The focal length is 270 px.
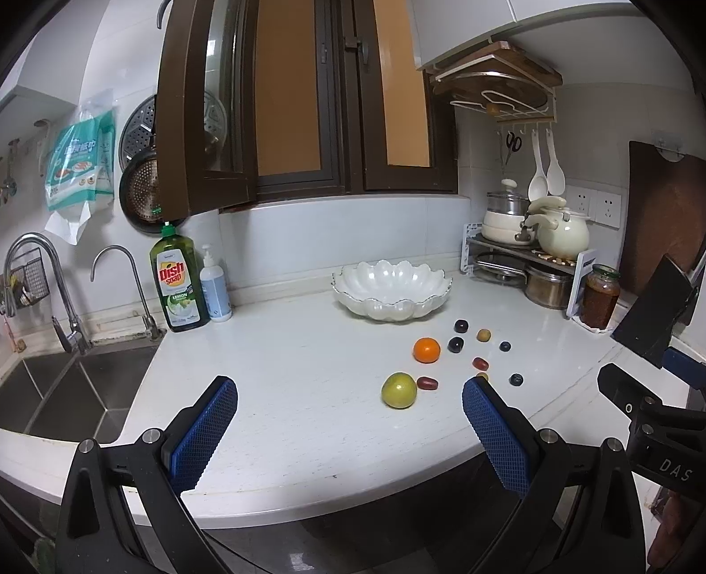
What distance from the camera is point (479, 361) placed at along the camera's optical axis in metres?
0.41

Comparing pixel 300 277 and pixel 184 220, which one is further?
pixel 300 277

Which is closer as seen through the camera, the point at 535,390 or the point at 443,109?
the point at 535,390

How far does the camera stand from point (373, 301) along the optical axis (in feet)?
1.70

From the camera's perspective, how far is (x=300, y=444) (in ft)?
0.95

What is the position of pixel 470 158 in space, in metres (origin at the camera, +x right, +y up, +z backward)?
(0.395, 0.436, -0.787)

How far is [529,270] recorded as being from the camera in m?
0.62

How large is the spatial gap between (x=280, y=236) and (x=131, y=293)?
0.47 metres

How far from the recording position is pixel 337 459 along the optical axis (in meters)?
0.27

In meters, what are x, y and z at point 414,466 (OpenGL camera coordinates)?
(0.071, -0.200, -0.254)

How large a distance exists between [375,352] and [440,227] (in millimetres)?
531

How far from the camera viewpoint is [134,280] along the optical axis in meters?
0.58

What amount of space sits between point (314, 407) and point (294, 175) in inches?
26.83

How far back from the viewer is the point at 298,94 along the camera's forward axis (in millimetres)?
700

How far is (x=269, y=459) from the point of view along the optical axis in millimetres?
265

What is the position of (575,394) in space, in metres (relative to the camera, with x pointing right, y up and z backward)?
(0.361, -0.167, -0.306)

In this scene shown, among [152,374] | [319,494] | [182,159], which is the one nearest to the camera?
[319,494]

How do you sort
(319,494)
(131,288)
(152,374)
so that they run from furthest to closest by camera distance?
(131,288)
(152,374)
(319,494)

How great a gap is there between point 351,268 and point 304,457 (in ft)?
1.71

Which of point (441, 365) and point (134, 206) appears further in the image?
point (134, 206)

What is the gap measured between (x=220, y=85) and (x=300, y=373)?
68.8 centimetres

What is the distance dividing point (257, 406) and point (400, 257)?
24.07 inches

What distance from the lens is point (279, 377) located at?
41.8cm
